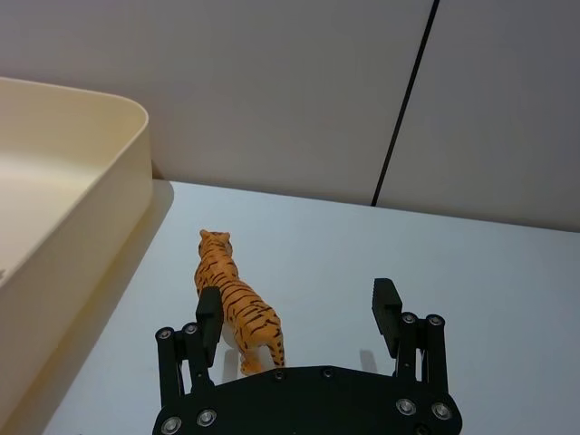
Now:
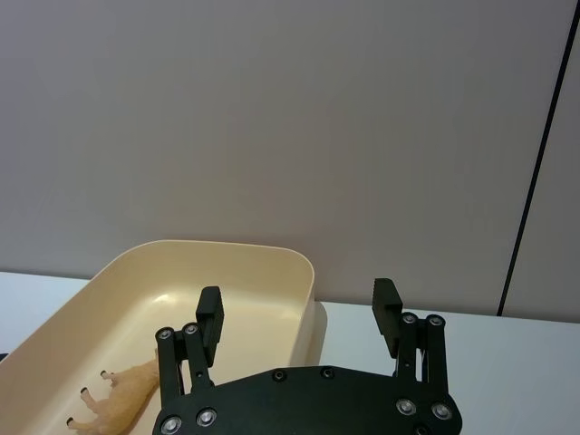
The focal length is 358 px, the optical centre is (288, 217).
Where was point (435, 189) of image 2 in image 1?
[314, 18]
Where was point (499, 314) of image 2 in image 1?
[374, 202]
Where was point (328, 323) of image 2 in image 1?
[172, 204]
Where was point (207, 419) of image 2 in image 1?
on the gripper
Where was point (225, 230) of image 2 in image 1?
[25, 60]
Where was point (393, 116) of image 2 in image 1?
out of view
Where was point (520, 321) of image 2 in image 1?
[392, 212]
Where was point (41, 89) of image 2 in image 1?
out of view
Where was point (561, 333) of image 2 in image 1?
[429, 225]
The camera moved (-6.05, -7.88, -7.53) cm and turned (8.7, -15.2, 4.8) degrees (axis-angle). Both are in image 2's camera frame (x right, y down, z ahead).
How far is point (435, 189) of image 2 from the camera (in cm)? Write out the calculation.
Same point in image 1: (314, 18)
Lens distortion: small
With the camera's turn undone = (314, 18) rotated by (-8.7, 15.2, -4.8) degrees = (394, 71)
Shift in y = 71 - 189 = -118 px
Pixels from centre = 71 - 217 = -146 px
Depth = (focal length · move down - pixels from centre · move ahead) / shift = (358 · (-7.88) - (-146) · (-7.53)) / (-118) = (-2821.04 - 1099.38) / (-118) = -3920.42 / (-118) = 33.2 cm
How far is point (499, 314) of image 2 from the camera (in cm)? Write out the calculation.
Same point in image 1: (374, 202)
Lens distortion: small
With the camera's turn undone = (374, 202) rotated by (-8.7, 15.2, -4.8) degrees = (485, 246)
Shift in y = 246 - 314 = -68 px
Pixels from centre = 246 - 217 = 29 px
Depth = (focal length · move down - pixels from centre · move ahead) / shift = (358 · (-7.88) - 29 · (-7.53)) / (-68) = (-2821.04 - (-218.37)) / (-68) = -2602.67 / (-68) = 38.3 cm
